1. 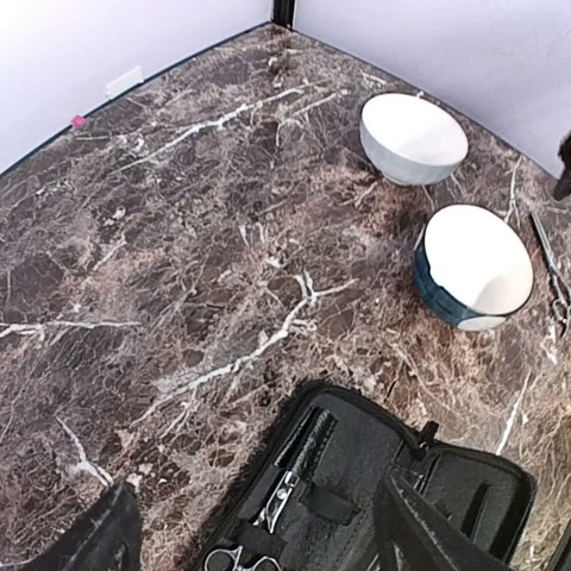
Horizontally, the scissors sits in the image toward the right.
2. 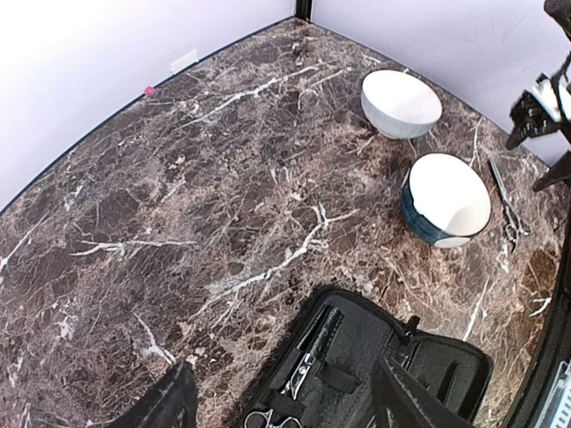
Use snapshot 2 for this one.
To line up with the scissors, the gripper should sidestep right.
